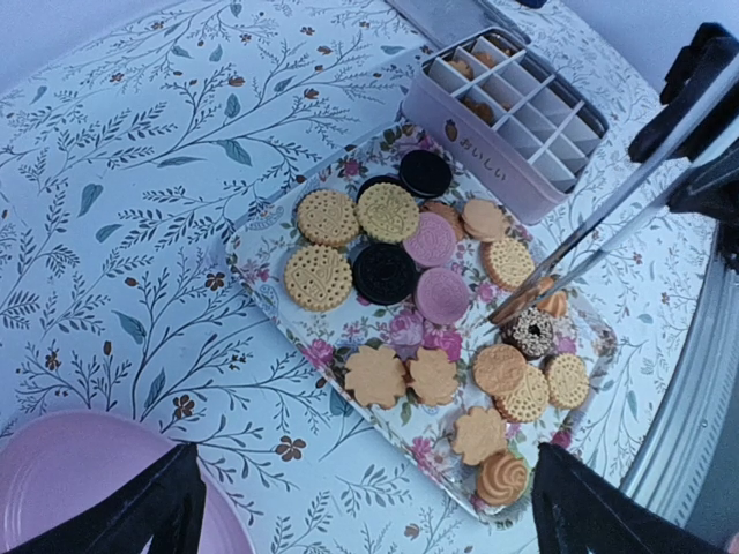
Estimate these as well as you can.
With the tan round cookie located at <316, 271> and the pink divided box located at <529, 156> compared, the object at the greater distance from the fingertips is the pink divided box.
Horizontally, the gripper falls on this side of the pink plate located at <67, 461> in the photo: right
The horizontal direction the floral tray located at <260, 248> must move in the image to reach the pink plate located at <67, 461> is left.
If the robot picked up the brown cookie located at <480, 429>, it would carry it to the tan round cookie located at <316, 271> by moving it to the left in the frame.
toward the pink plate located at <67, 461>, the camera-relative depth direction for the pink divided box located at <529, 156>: closer
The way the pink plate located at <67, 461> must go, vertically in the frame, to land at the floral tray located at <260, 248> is up.
